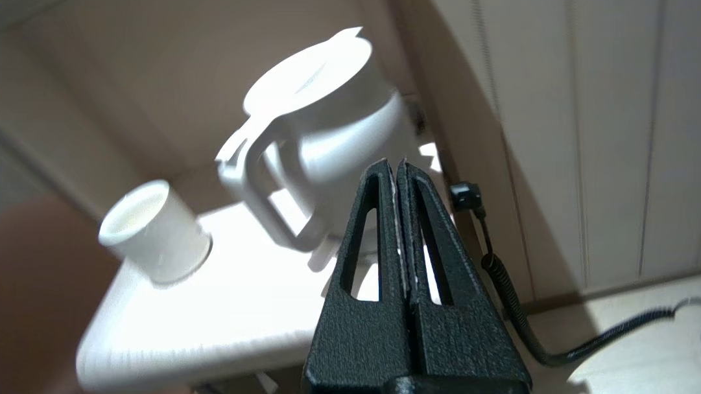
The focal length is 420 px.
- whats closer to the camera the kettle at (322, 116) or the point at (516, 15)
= kettle at (322, 116)
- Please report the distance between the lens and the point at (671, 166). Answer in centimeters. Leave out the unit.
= 79.9
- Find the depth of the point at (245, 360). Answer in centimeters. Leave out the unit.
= 44.8
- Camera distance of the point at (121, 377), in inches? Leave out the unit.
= 19.5
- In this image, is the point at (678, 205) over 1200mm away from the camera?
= Nope
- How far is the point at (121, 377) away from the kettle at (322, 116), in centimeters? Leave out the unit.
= 40.2
